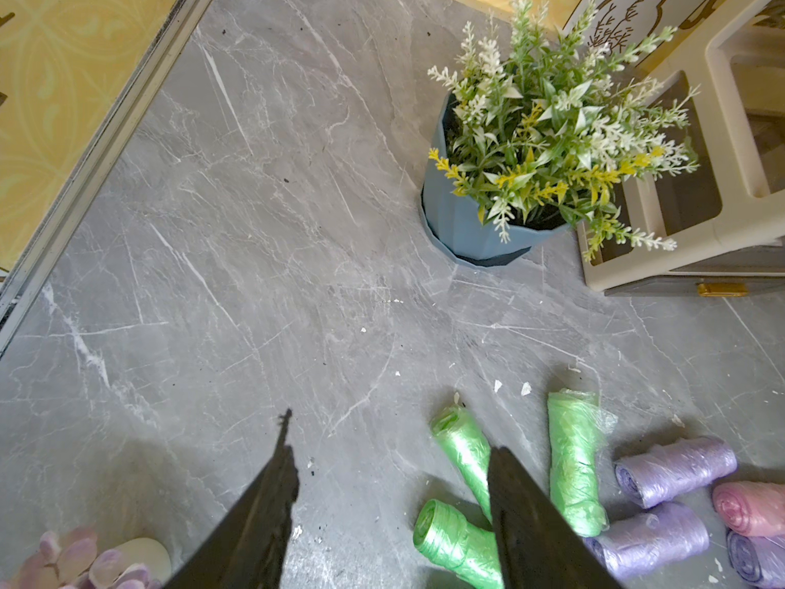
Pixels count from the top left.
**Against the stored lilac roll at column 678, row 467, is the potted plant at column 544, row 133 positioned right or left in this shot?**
left

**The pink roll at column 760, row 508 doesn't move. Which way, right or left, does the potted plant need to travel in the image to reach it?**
right

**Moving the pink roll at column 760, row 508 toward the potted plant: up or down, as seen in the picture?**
up

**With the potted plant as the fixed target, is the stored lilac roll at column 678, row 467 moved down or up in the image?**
up

